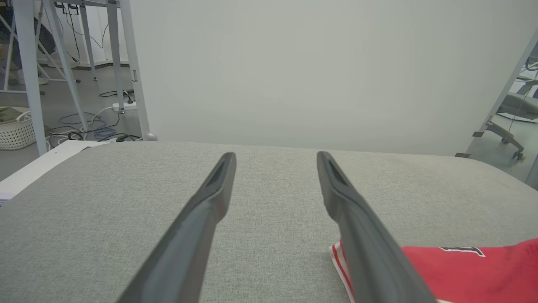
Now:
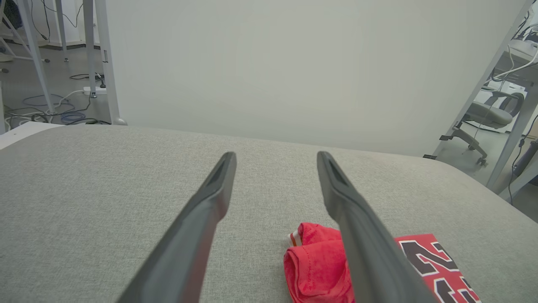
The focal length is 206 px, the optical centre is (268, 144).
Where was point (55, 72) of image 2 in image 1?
[85, 91]
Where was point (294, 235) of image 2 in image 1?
[336, 245]
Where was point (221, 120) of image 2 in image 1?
[244, 129]
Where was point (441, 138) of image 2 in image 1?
[474, 134]
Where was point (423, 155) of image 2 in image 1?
[455, 154]
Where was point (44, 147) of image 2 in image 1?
[88, 167]
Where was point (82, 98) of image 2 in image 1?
[112, 114]
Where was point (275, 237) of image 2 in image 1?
[315, 249]
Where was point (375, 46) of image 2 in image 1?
[398, 45]
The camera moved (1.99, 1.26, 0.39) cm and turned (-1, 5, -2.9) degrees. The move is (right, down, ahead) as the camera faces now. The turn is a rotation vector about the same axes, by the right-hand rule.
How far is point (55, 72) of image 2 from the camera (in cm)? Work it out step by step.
In image 1: (85, 91)
Lens distortion: too large to triangulate
Depth: about 159.9 cm
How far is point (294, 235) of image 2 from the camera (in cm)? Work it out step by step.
In image 1: (336, 245)
Lens distortion: small
With the camera's turn undone = (336, 245) rotated by (1, -5, 2.9) degrees = (311, 241)
Shift in x = 311 - 294 = 17 px
Pixels from centre = 311 - 268 = 43 px
Depth = (focal length * move right - pixels from centre * move ahead) / shift = (206 * 1.99 - 43 * 0.39) / 17 = (409.94 - 16.77) / 17 = 393.17 / 17 = 23.1 cm
